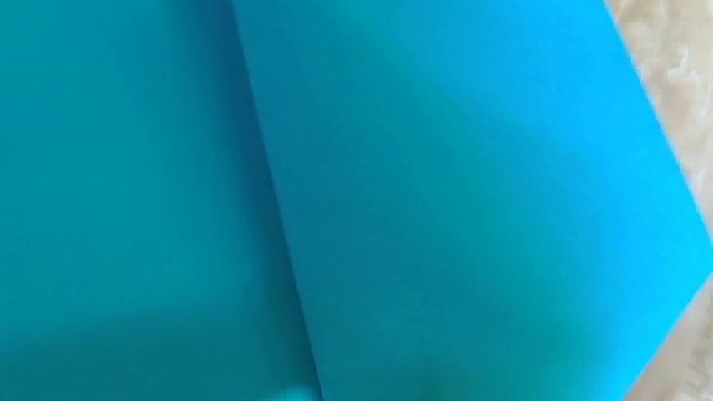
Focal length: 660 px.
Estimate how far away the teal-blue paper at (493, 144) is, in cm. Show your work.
Actual size ≈ 5.4 cm
Opposite edges: (278, 195), (650, 108)
Apparent size = √((650 - 278)² + (195 - 108)²) = 382 px
Depth = focal length · actual size / apparent size = 660 · 5.4 / 382 = 9.3 cm
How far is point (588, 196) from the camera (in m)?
0.093
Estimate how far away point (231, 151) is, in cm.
8.4
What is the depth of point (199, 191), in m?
0.081
